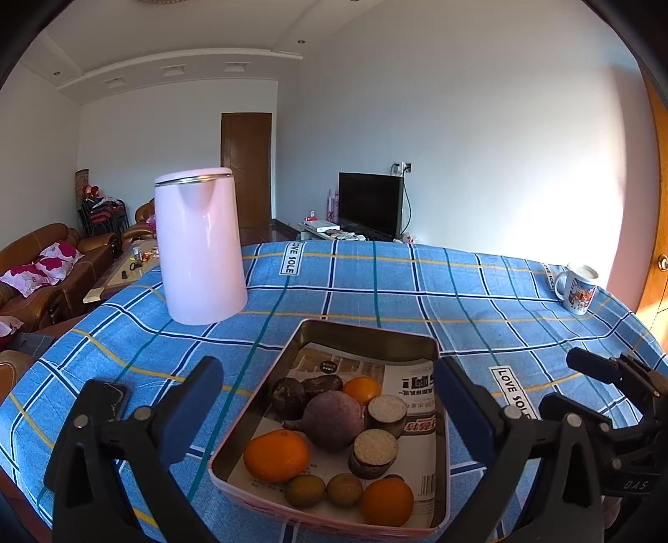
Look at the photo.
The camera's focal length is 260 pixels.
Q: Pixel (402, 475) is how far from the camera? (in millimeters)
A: Its depth is about 153 millimeters.
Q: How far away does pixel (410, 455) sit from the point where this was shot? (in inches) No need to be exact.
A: Somewhere near 7 inches.
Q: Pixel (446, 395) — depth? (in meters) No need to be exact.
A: Looks like 0.09 meters.
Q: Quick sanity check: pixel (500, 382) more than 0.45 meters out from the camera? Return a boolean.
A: false
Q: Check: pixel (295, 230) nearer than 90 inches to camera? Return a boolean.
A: false
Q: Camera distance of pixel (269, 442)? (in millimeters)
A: The depth is 143 millimeters.
